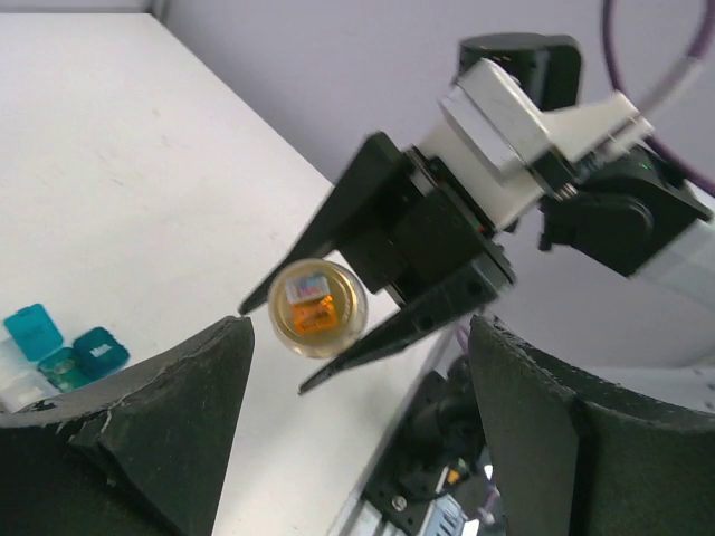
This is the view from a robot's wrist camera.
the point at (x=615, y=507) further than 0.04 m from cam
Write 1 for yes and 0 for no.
1
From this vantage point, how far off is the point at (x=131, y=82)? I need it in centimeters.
59.8 cm
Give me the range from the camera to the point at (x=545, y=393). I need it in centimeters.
8.4 cm
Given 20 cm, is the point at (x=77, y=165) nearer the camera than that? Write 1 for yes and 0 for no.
0
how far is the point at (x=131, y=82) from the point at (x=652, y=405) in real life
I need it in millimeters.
699 mm
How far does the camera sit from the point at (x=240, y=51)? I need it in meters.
0.720 m
